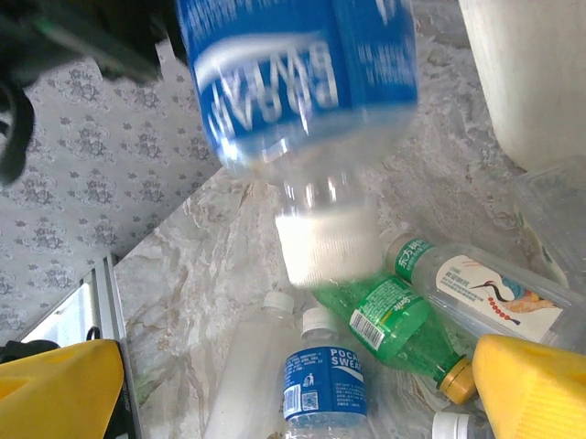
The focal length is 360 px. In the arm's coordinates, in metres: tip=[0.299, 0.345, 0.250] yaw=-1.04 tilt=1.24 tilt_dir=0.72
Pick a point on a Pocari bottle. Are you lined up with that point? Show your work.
Pocari bottle: at (325, 385)
Where the gripper would land, going straight down: below the picture
Offset right in the picture: about -0.068 m
Offset up in the picture: about 0.050 m
Picture right, in the arm's axes = (cos(yaw), sin(yaw)) = (cos(-1.04), sin(-1.04)) = (0.506, -0.862)
Picture up, in the arm's axes = (-sin(yaw), cos(yaw)) = (0.862, 0.506)
Move = offset right * picture right + offset up * picture up = -0.068 * (0.506, -0.862) + 0.050 * (0.862, 0.506) = (0.009, 0.084) m
Target = tip + move = (0.299, 0.345) + (0.009, 0.084) = (0.308, 0.429) m
Distance to move = sqrt(0.009^2 + 0.084^2) = 0.084 m
Lined up (within 0.02 m)? 0.084 >= 0.02, so no
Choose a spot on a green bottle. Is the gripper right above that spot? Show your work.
Green bottle: at (389, 320)
Where the gripper would land, going straight down: below the picture
Offset right in the picture: about -0.013 m
Offset up in the picture: about 0.088 m
Picture right, in the arm's axes = (cos(yaw), sin(yaw)) = (cos(-1.04), sin(-1.04)) = (0.506, -0.862)
Picture up, in the arm's axes = (-sin(yaw), cos(yaw)) = (0.862, 0.506)
Move = offset right * picture right + offset up * picture up = -0.013 * (0.506, -0.862) + 0.088 * (0.862, 0.506) = (0.069, 0.056) m
Target = tip + move = (0.299, 0.345) + (0.069, 0.056) = (0.368, 0.401) m
Distance to move = sqrt(0.069^2 + 0.056^2) = 0.089 m
Lined up (within 0.02 m)? 0.089 >= 0.02, so no
